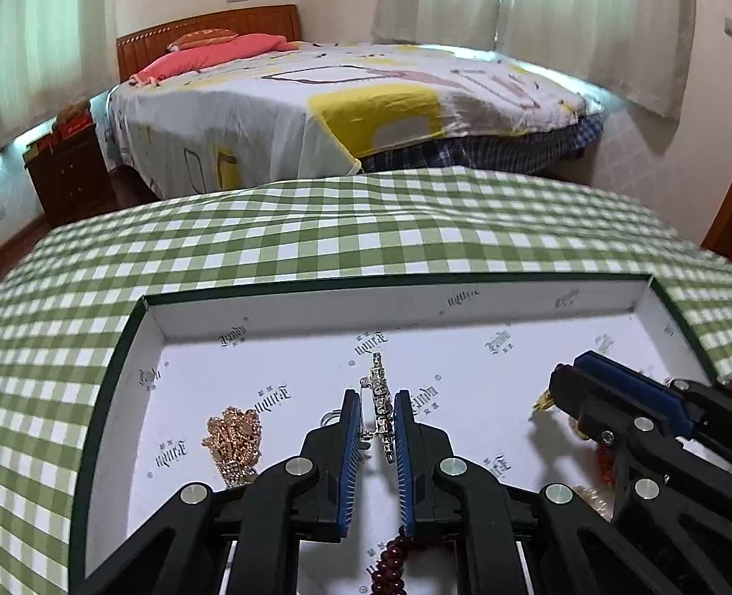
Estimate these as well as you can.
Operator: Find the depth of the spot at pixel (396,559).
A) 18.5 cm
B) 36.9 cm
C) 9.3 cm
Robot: C
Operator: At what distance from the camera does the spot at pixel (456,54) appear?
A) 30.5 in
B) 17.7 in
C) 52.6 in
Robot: C
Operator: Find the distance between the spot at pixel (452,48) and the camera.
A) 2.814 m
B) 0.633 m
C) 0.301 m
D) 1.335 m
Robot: D
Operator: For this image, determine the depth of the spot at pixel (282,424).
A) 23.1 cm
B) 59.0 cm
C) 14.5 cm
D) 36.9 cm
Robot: C
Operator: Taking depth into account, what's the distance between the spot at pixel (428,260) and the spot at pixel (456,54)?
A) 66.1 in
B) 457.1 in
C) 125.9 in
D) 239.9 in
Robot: A
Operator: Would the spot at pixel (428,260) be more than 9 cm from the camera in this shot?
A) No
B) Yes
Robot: B
